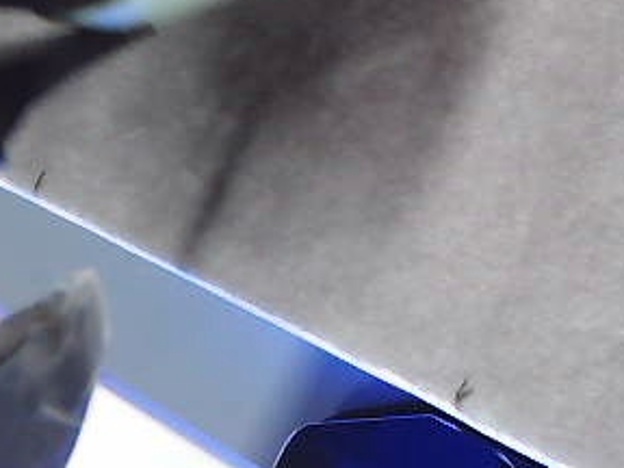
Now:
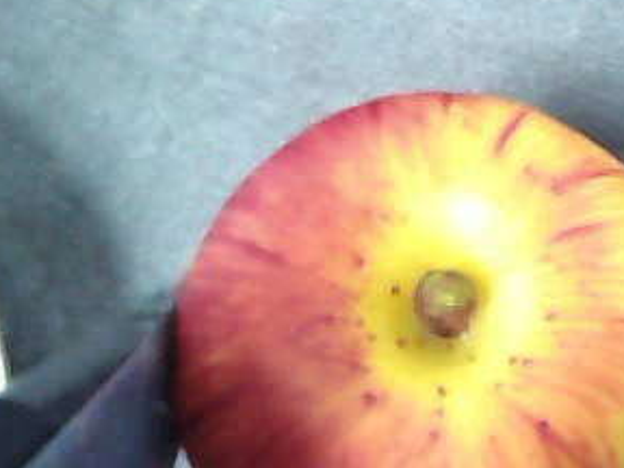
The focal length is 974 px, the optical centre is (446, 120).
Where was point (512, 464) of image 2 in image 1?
out of view
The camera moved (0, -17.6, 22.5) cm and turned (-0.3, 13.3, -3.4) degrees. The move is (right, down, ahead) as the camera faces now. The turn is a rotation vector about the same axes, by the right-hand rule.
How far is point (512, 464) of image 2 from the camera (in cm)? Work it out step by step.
Same point in image 1: out of view, so can't triangulate
Depth ≈ 10.3 cm
